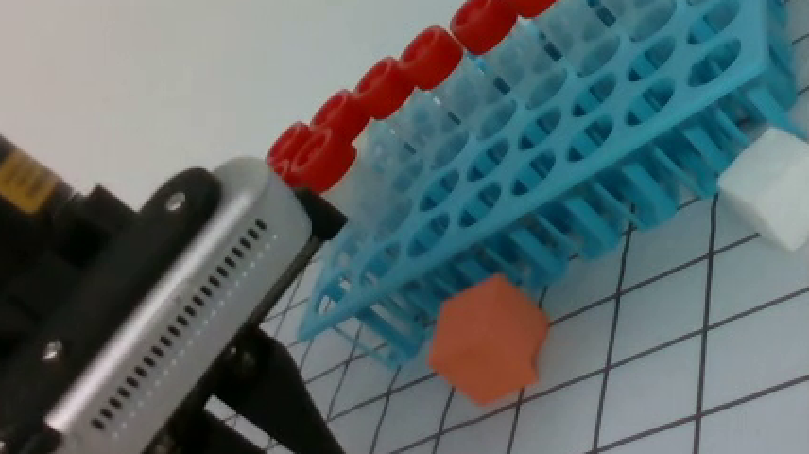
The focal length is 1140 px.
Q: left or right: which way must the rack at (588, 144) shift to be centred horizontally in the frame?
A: left
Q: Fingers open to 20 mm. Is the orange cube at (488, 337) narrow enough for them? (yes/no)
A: No.
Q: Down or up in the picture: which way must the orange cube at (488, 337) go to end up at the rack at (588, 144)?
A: up
